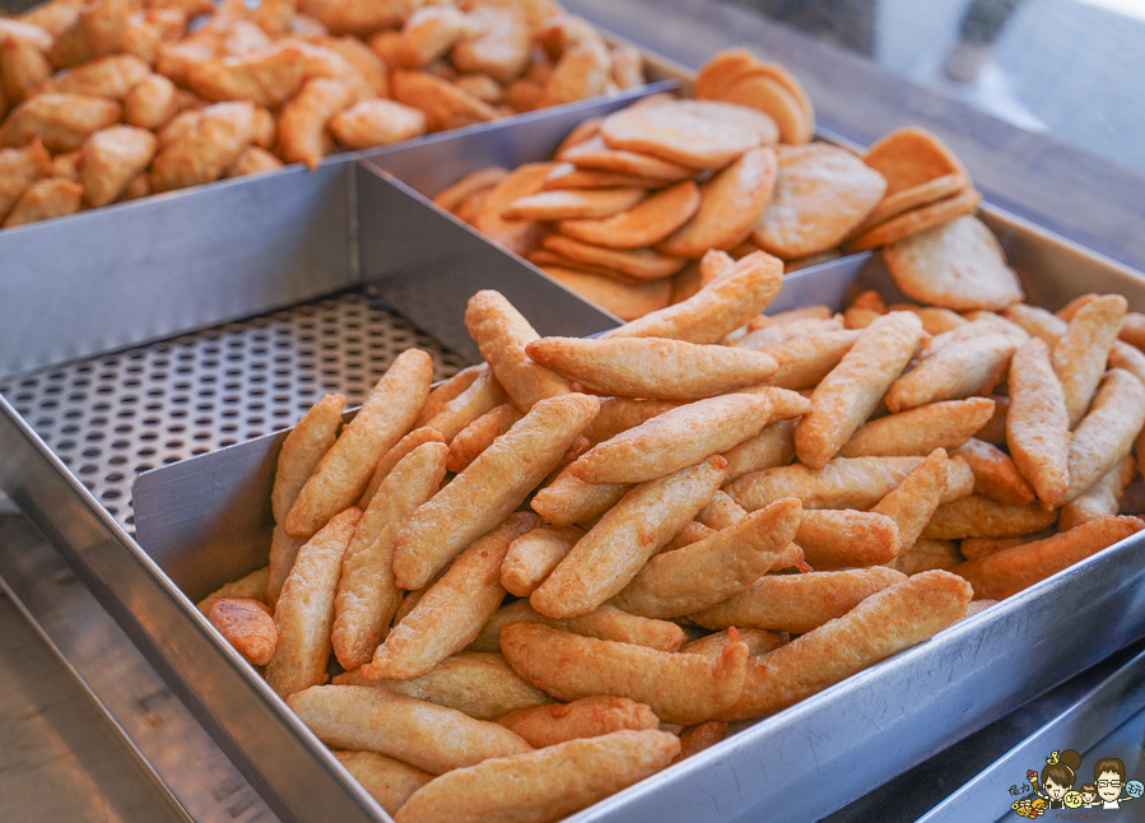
Work out how far the fried fish stick @ (652, 367) is from the camera's viewpoint. Answer: Around 53.2 centimeters
Please tell me whether the flat round fried cracker @ (689, 131) or the golden brown fried snack @ (853, 642) is farther from the camera. Answer: The flat round fried cracker
quick q: the point at (701, 689) farther from cam than the point at (196, 162)? Write 1 for yes and 0 for no. Answer: 0
From the camera's point of view, which is nearer: the point at (80, 231) or the point at (138, 682)? Answer: The point at (138, 682)
